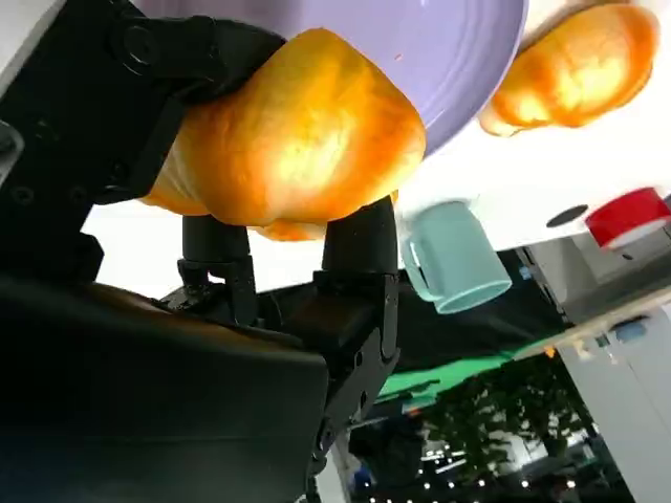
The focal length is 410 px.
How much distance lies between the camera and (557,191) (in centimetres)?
46.6

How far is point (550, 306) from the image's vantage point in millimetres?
1002

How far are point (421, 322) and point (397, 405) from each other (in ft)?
1.86

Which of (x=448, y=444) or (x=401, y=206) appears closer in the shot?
(x=401, y=206)

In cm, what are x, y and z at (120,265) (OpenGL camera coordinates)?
(-17.5, -0.8, -33.1)

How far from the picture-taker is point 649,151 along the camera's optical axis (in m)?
0.44

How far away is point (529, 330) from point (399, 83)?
0.89 meters

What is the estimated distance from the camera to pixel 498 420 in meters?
3.81

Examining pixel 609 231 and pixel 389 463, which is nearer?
pixel 609 231

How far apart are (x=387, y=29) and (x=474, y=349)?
2.710ft

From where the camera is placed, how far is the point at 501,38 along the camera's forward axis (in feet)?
0.69

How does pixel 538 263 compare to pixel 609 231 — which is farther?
pixel 538 263

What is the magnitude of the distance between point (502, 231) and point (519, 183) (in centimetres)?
11.9

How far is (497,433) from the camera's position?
382.1cm

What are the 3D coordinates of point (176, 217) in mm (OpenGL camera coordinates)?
(-115, 28, -297)

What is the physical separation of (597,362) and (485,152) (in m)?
2.23

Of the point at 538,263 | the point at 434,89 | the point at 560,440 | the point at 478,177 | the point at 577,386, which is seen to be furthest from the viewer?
the point at 560,440

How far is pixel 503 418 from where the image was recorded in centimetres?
381.0

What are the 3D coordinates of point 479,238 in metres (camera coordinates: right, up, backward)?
(0.139, 0.017, -0.398)

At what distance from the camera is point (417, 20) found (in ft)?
0.67

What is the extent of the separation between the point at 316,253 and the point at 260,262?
58mm

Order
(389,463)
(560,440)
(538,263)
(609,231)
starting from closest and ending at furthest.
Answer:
(609,231) → (538,263) → (389,463) → (560,440)

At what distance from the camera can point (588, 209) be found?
1.817ft
